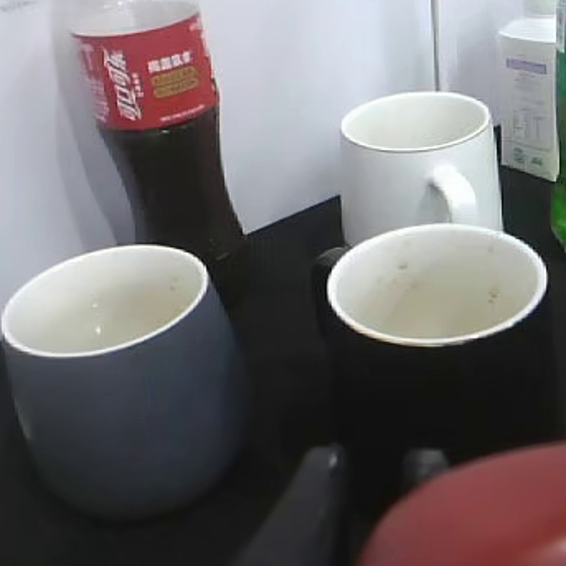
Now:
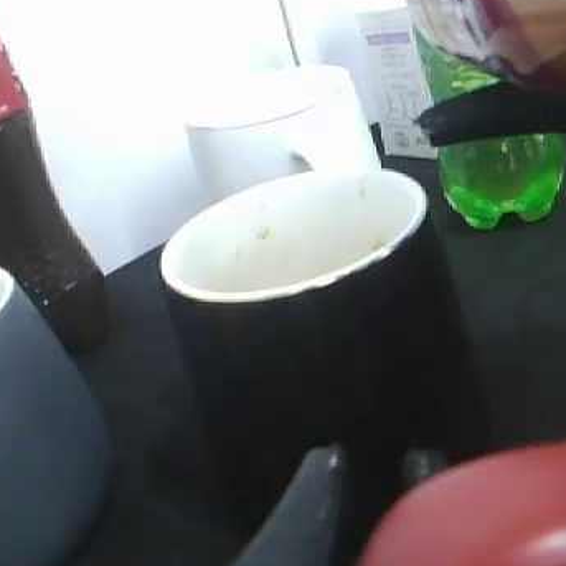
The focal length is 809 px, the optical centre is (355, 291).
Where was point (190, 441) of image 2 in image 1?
[311, 412]
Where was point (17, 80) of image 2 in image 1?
[213, 81]
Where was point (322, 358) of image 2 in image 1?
[443, 395]
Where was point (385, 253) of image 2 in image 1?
[509, 324]
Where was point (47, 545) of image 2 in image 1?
[202, 478]
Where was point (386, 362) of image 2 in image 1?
[491, 404]
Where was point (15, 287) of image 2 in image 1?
[208, 280]
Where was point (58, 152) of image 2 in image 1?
[224, 129]
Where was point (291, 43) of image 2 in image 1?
[435, 49]
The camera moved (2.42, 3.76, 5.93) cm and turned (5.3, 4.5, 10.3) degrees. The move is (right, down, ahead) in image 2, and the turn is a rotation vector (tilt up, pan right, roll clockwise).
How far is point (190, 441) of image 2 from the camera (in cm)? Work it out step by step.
Match in image 1: (311, 412)
Lens distortion: small
Without the rotation = (311, 412) rotated by (-5.3, -4.5, -10.3) degrees = (276, 502)
Disparity in x = 276 - 190 = 86 px
Pixels from centre = 276 - 355 = -79 px
Depth = (focal length × move right - pixels from centre × move ahead) / disparity = (809 × 2.42 - (-79) × 5.93) / 86 = (1957.78 - (-468.47)) / 86 = 2426.25 / 86 = 28.2 cm
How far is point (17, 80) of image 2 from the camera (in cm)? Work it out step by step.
Match in image 1: (213, 81)
Lens distortion: small
Without the rotation = (213, 81) rotated by (-5.3, -4.5, -10.3) degrees = (121, 190)
Disparity in y = 190 - 80 = 110 px
Pixels from centre = 190 - 291 = -101 px
Depth = (focal length × move down - pixels from centre × move ahead) / disparity = (809 × 3.76 - (-101) × 5.93) / 110 = (3041.84 - (-598.93)) / 110 = 3640.77 / 110 = 33.1 cm
